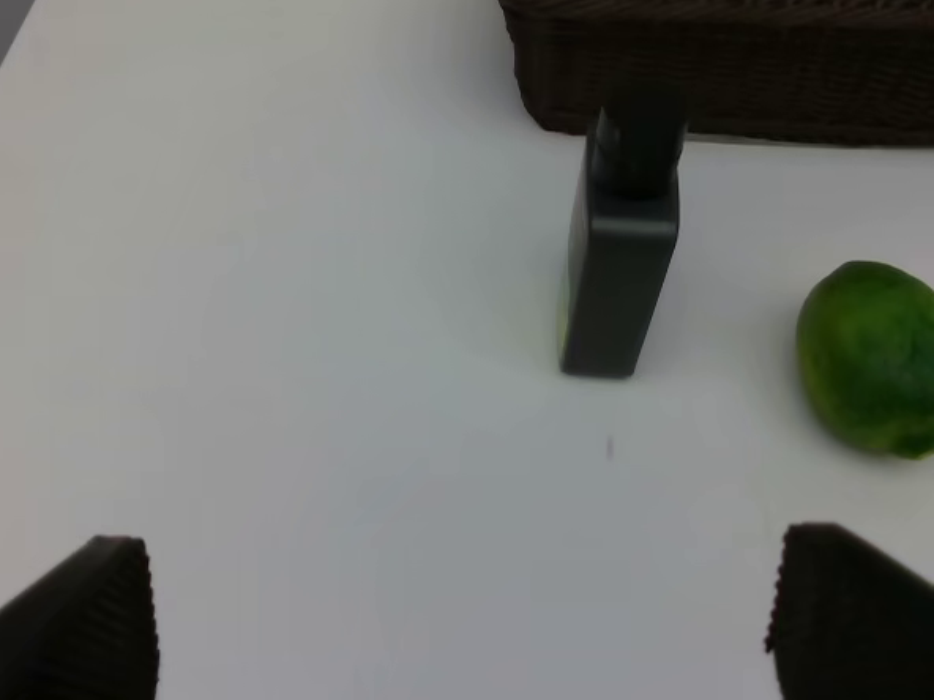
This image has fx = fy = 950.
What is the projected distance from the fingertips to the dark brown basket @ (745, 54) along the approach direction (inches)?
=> 14.7 in
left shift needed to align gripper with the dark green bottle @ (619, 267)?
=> no
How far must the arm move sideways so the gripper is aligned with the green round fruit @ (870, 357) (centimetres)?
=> right 16.9 cm
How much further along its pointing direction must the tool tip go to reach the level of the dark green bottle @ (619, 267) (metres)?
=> 0.238 m
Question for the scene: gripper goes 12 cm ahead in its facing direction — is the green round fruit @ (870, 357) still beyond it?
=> yes
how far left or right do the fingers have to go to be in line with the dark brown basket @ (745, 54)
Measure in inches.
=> right 5.8 in
